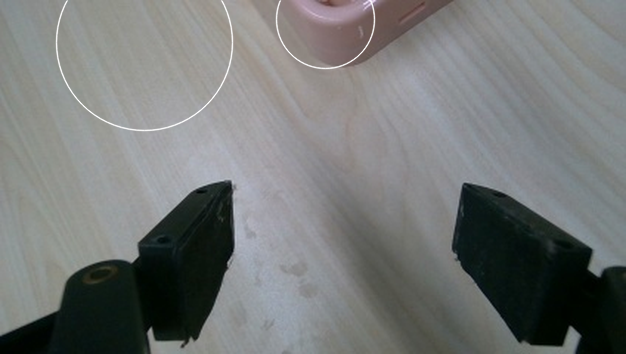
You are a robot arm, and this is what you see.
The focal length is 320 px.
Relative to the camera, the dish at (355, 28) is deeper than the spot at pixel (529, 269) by 0.061 metres.
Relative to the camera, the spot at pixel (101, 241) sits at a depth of 0.170 metres.
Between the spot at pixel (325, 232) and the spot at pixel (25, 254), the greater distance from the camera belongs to the spot at pixel (25, 254).
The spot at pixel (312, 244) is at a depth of 0.147 metres.
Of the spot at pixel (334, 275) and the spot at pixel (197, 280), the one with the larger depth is the spot at pixel (334, 275).
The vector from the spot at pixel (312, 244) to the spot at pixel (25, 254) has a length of 0.164 metres.
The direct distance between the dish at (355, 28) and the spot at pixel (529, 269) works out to 0.103 metres.
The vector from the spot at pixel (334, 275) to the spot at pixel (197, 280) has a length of 0.084 metres.
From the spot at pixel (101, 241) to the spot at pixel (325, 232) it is 0.121 metres.
